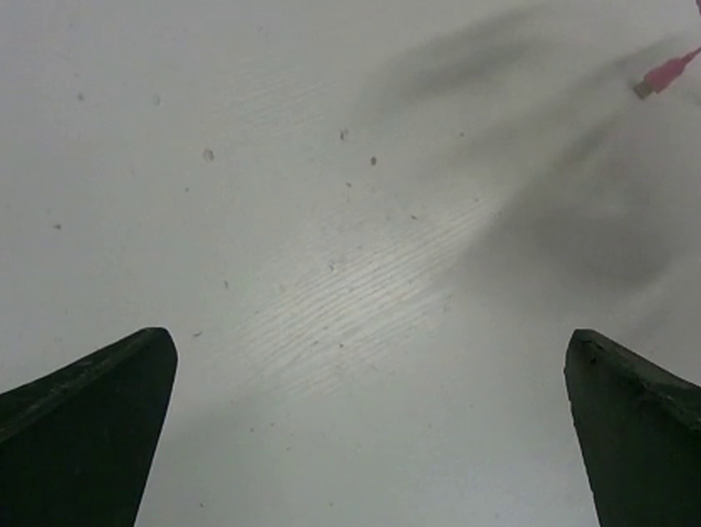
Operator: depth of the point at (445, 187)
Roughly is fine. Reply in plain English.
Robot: 45 cm from the camera.
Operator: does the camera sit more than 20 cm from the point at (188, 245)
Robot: yes
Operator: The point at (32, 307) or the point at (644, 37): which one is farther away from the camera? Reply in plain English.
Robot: The point at (644, 37).
